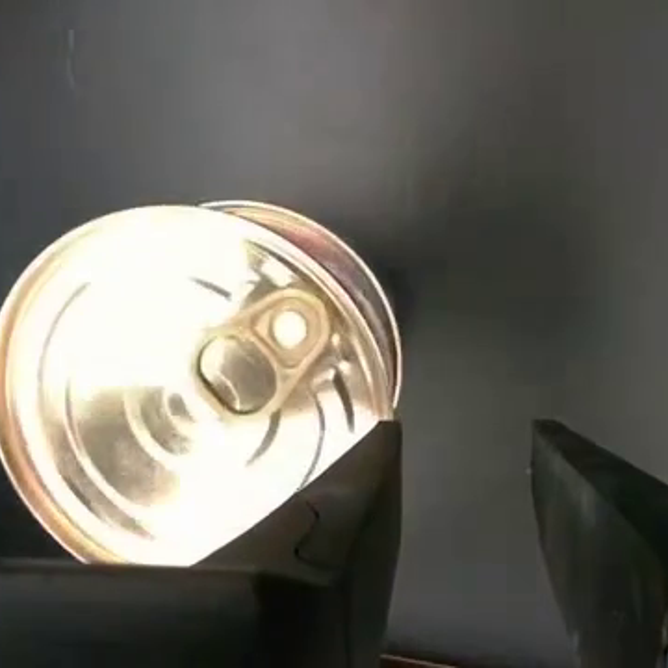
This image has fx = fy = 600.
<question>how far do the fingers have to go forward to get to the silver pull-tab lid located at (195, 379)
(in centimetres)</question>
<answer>1.5</answer>
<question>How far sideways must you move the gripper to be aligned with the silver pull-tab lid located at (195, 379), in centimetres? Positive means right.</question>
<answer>-5.0</answer>
